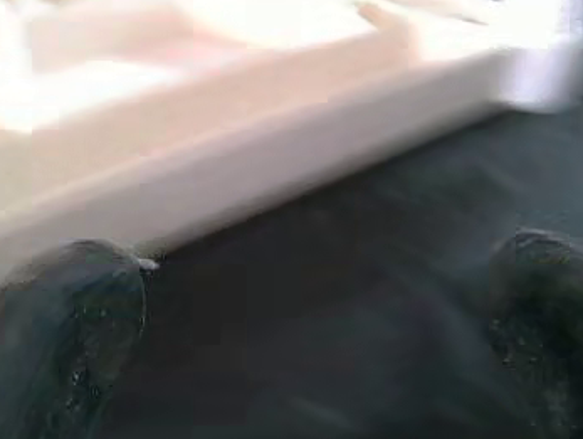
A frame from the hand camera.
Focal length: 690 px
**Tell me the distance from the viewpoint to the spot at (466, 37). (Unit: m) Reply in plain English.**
From the lens, the spot at (466, 37) is about 0.356 m away.

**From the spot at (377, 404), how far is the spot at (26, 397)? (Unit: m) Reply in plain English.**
Measured in 3D, the distance from the spot at (377, 404) to the spot at (26, 397) is 0.168 m.

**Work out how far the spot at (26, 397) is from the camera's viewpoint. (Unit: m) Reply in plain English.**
The distance from the camera to the spot at (26, 397) is 0.062 m.

